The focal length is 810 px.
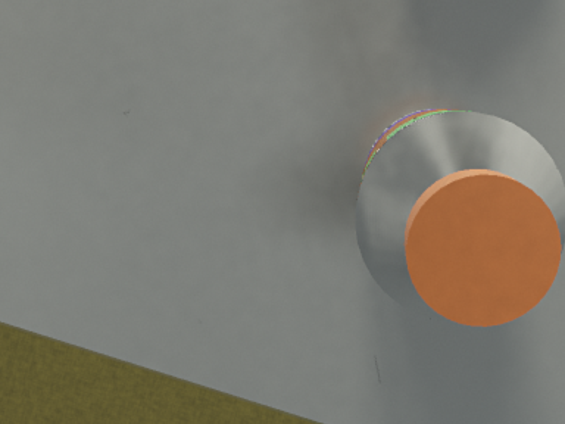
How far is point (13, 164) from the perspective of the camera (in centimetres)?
31.1

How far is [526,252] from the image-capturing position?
0.501 feet

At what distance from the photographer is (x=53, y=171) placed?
310mm

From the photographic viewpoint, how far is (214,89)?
11.76 inches

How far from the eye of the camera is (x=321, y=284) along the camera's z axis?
0.996 feet

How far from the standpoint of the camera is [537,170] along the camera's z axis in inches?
7.14

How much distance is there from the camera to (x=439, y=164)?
17.6cm

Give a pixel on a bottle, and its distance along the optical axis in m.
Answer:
(464,220), 0.153 m
